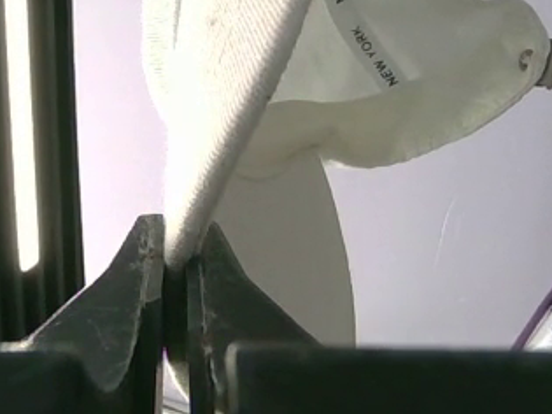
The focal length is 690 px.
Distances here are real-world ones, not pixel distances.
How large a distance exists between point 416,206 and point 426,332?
165 millimetres

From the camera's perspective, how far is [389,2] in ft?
0.741

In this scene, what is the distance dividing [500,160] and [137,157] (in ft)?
1.472

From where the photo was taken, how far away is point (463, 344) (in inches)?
34.79

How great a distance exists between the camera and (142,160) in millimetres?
915

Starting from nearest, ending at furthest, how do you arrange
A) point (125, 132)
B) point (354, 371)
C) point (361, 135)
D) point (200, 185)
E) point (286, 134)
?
1. point (354, 371)
2. point (200, 185)
3. point (286, 134)
4. point (361, 135)
5. point (125, 132)

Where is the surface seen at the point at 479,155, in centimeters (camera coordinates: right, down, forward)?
(22.3, -5.9, 79.5)

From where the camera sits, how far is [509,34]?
242 millimetres

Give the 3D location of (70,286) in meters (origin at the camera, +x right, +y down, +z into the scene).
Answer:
(-0.914, 0.355, 3.022)

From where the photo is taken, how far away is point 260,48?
10.9 cm

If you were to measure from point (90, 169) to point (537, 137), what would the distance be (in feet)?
1.851

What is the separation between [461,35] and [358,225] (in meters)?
0.633

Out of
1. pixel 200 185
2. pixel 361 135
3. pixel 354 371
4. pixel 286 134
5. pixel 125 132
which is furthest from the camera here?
pixel 125 132

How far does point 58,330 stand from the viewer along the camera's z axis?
0.082 meters

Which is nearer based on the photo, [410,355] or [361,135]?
[410,355]

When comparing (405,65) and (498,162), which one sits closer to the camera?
(405,65)

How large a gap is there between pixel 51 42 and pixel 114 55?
1875mm

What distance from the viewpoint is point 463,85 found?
0.238 m

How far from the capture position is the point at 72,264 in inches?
118.07

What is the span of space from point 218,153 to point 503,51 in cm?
16.3

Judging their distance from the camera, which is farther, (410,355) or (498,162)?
(498,162)

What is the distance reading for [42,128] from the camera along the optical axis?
2.631 m

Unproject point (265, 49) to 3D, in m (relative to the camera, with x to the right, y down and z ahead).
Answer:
(-0.002, -0.025, 0.108)
